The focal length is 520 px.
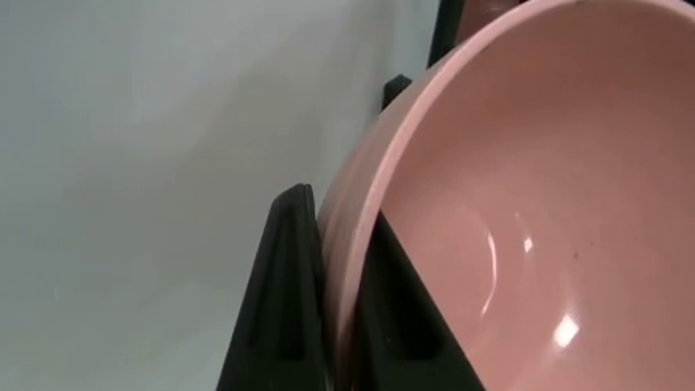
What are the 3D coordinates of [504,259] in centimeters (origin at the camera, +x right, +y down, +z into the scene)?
(5.2, 2.2, 18.1)

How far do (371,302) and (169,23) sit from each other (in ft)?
0.297

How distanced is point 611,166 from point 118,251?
158 mm

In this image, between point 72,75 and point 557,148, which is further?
point 557,148

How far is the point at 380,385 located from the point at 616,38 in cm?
10.3

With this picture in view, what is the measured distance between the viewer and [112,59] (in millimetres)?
126

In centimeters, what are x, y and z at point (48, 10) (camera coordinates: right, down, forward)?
(-6.4, -4.0, 10.8)

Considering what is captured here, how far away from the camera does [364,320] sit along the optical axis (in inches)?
3.40

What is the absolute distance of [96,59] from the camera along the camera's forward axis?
123 mm

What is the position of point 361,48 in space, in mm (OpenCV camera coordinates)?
(4, -54, 201)

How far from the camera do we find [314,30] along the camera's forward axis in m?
0.176

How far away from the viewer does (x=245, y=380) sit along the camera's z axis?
7.2 cm

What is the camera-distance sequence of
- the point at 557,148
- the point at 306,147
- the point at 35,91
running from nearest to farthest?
the point at 35,91
the point at 557,148
the point at 306,147

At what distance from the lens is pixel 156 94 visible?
0.467ft

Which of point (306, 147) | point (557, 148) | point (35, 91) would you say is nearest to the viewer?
point (35, 91)

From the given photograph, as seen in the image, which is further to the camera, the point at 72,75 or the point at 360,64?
the point at 360,64

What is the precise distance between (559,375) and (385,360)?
0.123 metres

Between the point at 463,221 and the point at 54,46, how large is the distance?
0.418 feet

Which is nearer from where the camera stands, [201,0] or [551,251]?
[201,0]

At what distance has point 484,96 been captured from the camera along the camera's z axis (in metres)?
0.145

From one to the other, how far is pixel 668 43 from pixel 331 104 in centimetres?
11.0

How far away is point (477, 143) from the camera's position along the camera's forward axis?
0.161 meters

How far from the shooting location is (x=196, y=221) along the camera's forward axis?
0.187 meters
